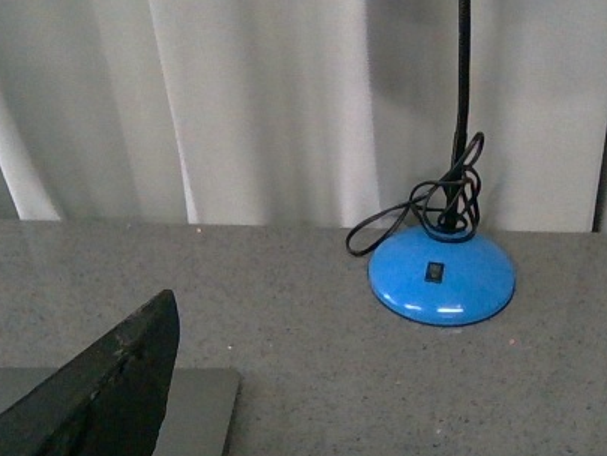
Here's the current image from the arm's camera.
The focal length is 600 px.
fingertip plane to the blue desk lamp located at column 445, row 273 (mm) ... 339
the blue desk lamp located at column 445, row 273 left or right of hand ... right
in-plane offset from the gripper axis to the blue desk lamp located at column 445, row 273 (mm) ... 64 right / 272 down
